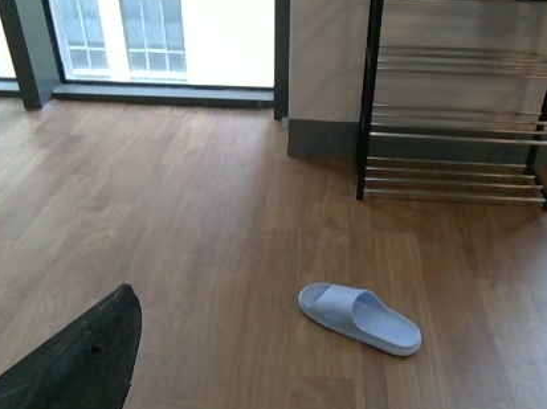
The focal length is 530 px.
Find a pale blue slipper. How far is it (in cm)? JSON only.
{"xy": [351, 311], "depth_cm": 82.3}
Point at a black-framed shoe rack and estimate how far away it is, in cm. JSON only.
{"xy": [517, 129], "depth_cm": 129.2}
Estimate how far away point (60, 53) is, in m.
1.779
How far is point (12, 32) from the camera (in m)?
1.559
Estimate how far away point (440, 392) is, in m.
0.766
